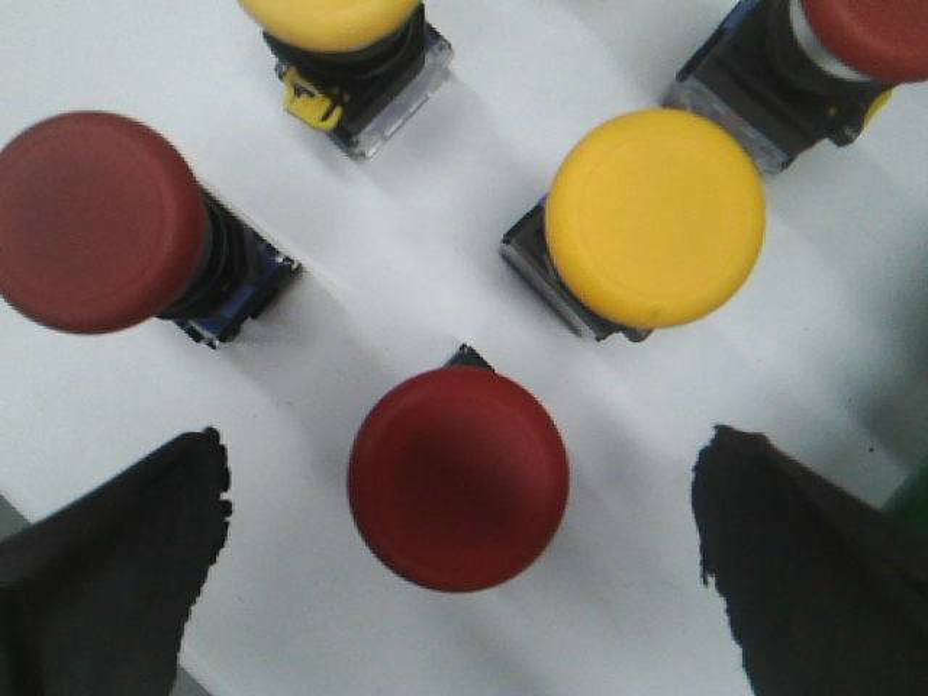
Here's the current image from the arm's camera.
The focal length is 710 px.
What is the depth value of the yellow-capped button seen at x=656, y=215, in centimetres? around 12.4 cm
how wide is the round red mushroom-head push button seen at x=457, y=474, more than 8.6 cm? no
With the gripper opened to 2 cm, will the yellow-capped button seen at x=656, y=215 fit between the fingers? no
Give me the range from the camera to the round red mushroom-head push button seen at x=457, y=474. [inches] around 4.8 in
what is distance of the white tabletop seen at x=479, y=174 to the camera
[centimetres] around 19.9 cm
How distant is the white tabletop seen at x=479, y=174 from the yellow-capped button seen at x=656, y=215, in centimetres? around 8.4 cm
